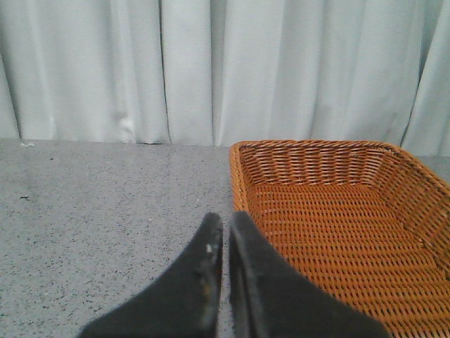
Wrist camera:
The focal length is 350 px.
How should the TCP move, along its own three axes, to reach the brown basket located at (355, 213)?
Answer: right by 16.3 cm, down by 14.4 cm, forward by 27.6 cm
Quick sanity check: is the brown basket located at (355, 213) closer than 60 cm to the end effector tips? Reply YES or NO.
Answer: YES
